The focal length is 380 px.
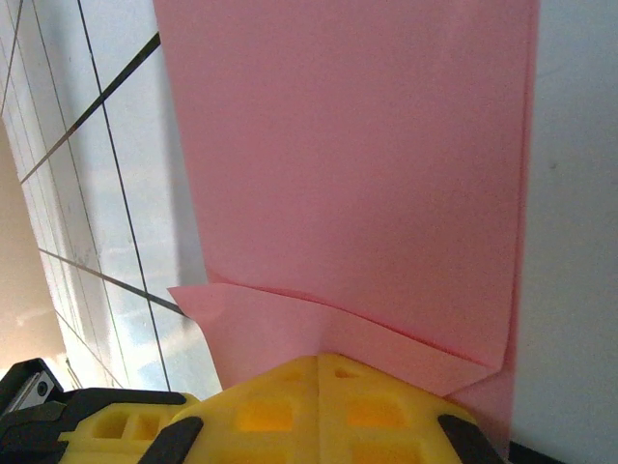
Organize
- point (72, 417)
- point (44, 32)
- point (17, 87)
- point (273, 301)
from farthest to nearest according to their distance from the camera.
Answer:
point (17, 87) → point (44, 32) → point (72, 417) → point (273, 301)

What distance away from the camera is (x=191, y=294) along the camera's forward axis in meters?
0.15

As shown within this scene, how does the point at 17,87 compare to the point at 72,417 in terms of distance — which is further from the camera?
the point at 17,87

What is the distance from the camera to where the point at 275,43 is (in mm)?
83

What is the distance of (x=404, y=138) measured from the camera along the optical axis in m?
0.06

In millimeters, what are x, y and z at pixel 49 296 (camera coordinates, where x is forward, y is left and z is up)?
(638, 438, -102)

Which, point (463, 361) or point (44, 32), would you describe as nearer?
point (463, 361)

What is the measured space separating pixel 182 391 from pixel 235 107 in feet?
0.50

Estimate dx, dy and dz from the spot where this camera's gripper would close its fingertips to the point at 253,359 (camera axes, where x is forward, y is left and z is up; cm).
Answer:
(2.9, 2.0, -0.5)

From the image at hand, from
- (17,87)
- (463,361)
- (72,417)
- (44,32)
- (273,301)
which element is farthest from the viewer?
(17,87)

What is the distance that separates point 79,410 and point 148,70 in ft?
0.40

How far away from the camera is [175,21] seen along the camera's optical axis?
113mm

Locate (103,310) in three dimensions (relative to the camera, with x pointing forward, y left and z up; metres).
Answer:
(0.301, 0.163, -0.059)

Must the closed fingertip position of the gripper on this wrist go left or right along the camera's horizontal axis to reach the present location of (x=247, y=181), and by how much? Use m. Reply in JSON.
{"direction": "left", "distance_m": 0.019}

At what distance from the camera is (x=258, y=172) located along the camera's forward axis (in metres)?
0.10

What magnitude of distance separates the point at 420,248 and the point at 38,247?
2.388 feet

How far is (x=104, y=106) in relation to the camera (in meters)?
0.18

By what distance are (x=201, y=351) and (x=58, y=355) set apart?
649mm

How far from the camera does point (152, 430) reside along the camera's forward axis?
13.4 cm

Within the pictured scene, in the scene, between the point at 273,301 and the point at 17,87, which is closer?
the point at 273,301

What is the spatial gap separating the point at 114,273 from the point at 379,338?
216 mm

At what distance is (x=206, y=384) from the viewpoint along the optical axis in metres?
0.16

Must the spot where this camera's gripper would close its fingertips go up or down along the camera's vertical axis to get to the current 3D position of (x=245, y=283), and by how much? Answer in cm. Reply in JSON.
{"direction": "up", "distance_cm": 2.0}

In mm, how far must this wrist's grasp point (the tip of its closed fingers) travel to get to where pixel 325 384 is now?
20

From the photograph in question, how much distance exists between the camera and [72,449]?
118 millimetres

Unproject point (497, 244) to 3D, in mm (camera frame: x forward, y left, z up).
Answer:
(57, -28, -1)
